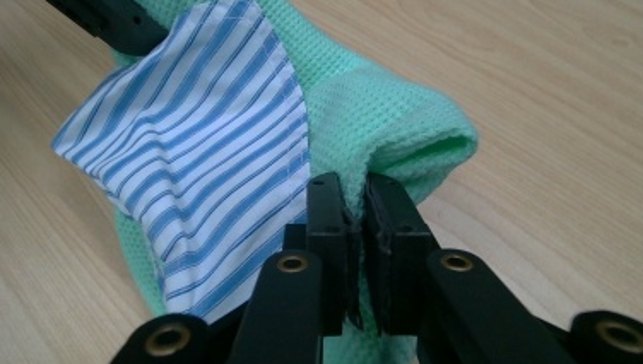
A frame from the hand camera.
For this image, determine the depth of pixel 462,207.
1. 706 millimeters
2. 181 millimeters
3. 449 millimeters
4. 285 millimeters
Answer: 2
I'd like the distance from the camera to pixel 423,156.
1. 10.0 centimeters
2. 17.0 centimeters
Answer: 1
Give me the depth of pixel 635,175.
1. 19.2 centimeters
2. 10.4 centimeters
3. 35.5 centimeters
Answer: 1
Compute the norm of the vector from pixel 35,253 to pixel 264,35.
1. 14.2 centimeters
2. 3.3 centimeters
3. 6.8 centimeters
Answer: 1
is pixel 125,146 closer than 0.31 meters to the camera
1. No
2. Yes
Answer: 2
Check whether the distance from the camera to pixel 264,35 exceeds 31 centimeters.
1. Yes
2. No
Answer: 2
